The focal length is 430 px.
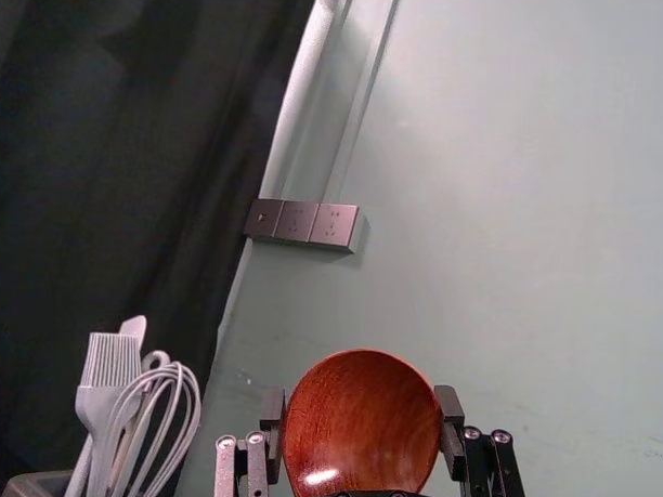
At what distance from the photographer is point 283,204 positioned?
0.92 m

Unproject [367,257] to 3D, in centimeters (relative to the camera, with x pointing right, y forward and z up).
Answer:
(7.1, 84.4, -1.7)

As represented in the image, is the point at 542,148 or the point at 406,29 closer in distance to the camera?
the point at 542,148

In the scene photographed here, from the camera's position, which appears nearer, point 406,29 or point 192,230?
point 192,230

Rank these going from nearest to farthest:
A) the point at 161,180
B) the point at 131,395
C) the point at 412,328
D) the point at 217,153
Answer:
the point at 131,395 < the point at 412,328 < the point at 161,180 < the point at 217,153

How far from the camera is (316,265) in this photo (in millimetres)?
887

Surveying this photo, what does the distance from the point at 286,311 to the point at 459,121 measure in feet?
1.71

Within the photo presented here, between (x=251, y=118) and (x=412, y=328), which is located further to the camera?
(x=251, y=118)

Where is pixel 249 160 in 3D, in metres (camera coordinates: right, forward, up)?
(-0.189, 0.984, 0.203)

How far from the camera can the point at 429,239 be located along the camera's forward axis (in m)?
0.80

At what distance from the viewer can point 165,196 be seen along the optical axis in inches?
33.34

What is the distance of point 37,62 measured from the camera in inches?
26.93

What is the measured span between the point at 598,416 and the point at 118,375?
2.093 ft

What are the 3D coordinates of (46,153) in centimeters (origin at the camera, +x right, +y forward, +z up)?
(-47.7, 70.3, 15.9)

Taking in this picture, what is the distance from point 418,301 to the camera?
0.77m

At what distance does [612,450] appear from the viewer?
22.99 inches

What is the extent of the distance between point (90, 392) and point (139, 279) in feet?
2.08

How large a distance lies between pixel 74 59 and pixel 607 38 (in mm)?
954

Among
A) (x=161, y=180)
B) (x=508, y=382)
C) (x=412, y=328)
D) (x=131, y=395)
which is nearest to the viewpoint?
(x=131, y=395)

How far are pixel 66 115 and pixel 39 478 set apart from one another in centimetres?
66.5

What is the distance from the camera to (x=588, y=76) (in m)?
0.77

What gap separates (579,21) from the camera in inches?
32.19

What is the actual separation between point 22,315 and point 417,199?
72.6cm
